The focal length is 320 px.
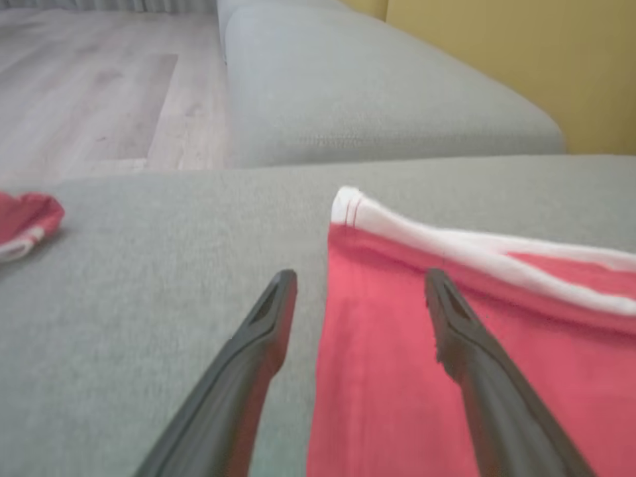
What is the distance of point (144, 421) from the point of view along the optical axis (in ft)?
0.397

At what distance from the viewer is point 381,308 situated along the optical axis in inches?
5.85

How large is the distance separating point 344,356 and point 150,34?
9.012 ft

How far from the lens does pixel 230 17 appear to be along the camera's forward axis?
119.0cm

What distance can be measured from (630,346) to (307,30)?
2.925ft

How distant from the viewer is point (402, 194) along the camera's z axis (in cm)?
25.0

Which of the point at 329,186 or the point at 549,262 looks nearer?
the point at 549,262

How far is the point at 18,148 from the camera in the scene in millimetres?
1055

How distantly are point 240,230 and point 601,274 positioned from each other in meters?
0.212

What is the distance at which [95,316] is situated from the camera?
0.512ft

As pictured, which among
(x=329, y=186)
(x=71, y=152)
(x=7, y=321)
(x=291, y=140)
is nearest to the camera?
(x=7, y=321)

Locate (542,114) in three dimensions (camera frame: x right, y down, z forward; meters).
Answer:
(0.425, -0.239, 0.569)

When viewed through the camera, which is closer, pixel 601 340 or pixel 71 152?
pixel 601 340

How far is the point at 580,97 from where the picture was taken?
1.787ft

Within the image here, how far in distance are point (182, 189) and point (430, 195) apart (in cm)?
18.6

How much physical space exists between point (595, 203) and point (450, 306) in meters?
0.272

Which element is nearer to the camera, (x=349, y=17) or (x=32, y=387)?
(x=32, y=387)

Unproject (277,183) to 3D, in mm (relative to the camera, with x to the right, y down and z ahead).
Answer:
(-30, -42, 259)

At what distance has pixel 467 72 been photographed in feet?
2.233

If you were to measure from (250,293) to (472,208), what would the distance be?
17.3 centimetres

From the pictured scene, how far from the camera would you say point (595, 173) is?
1.012 feet

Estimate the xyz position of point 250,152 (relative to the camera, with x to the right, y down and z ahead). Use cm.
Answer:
(-9.6, -12.4, 48.6)

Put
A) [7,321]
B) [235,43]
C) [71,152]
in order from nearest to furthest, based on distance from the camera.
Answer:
[7,321] → [235,43] → [71,152]
